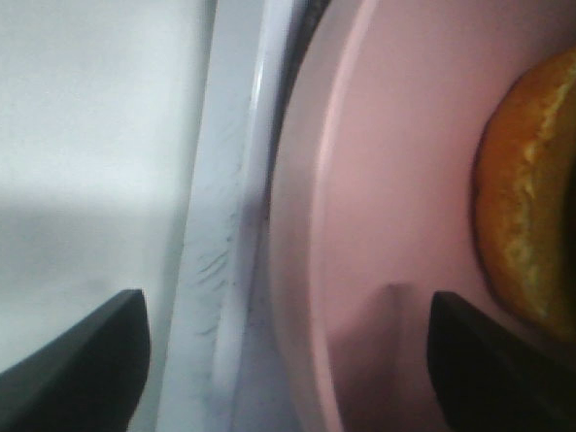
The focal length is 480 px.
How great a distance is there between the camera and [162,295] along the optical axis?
0.172 m

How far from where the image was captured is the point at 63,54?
14.4 centimetres

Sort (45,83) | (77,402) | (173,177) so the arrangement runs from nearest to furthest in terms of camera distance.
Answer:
(77,402)
(45,83)
(173,177)

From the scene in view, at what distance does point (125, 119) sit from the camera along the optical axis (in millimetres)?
157

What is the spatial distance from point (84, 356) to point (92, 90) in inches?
3.67

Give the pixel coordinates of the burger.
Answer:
(532, 199)

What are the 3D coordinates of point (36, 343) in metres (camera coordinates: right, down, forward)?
(-0.076, 0.039, 0.150)

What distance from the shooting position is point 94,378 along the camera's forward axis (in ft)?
0.293

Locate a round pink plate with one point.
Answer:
[387,179]

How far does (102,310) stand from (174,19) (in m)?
0.104

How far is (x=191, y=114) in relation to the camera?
0.169 m

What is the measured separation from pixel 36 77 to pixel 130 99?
0.027 m

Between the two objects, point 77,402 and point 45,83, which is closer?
point 77,402

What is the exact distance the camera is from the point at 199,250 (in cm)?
14.5

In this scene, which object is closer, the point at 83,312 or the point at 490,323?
the point at 490,323

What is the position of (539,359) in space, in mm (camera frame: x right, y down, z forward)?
(45, 26, 89)

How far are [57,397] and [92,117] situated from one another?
0.324ft

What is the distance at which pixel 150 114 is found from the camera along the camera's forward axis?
161mm

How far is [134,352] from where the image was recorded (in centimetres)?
11.0
